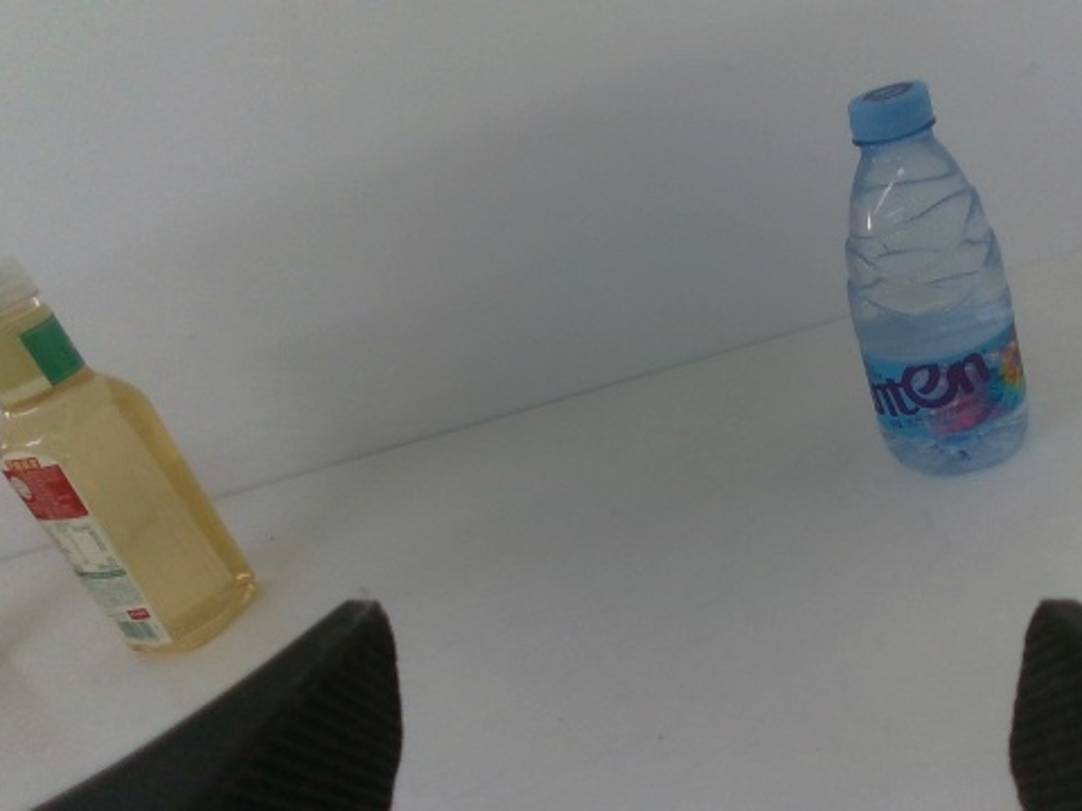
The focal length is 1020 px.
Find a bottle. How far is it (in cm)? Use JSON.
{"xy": [932, 307], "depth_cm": 40.3}
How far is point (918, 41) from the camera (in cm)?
55.0
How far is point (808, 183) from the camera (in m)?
0.59
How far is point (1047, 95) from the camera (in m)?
0.56
